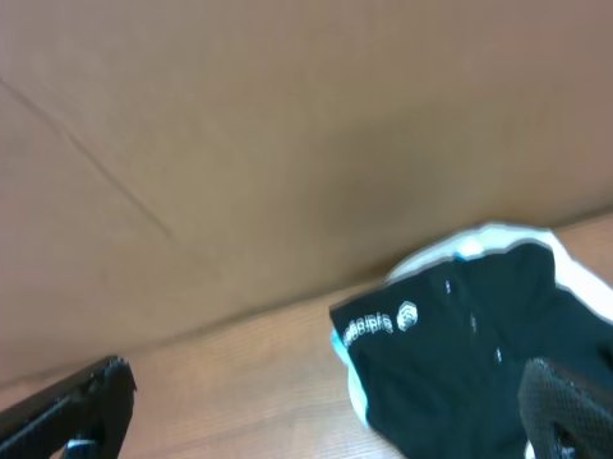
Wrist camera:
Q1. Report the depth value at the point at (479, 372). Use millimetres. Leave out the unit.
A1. 362

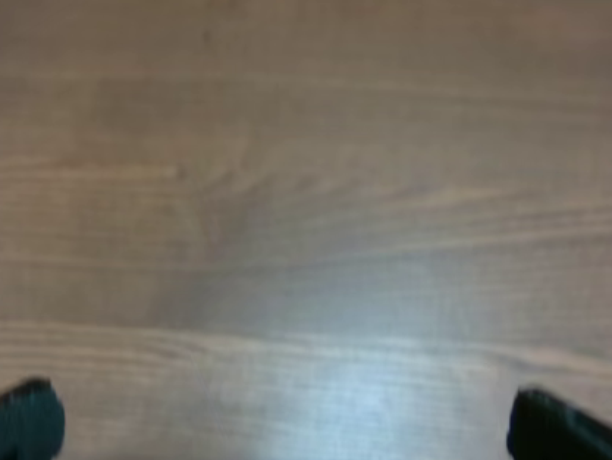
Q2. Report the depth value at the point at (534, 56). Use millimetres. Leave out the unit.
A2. 443

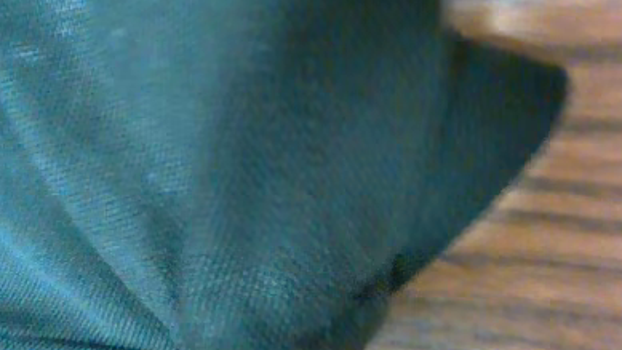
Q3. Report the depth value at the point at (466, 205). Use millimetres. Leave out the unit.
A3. 81

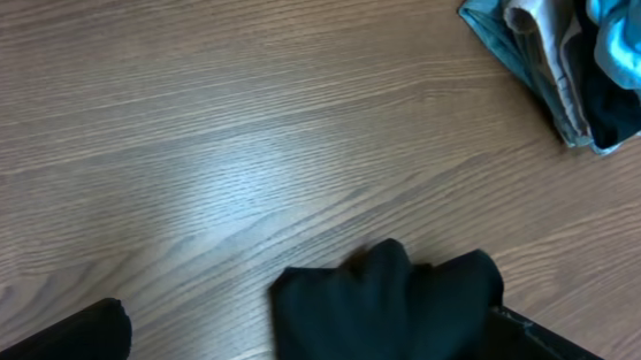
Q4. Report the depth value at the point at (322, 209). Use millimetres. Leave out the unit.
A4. 389

